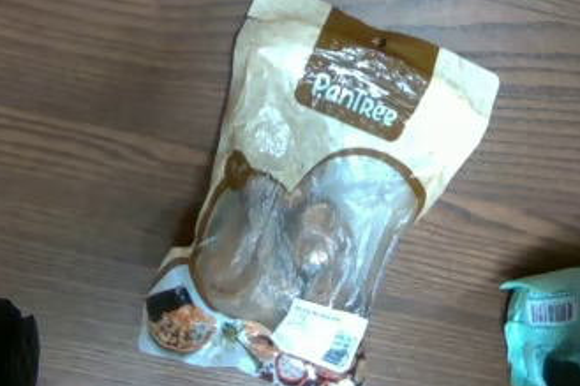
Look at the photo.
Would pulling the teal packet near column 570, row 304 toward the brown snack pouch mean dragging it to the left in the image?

yes

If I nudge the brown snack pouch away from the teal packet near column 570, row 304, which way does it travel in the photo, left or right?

left

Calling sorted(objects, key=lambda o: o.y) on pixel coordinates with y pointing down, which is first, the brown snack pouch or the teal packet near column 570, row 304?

the brown snack pouch

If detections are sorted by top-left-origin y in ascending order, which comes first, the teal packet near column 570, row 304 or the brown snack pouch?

the brown snack pouch

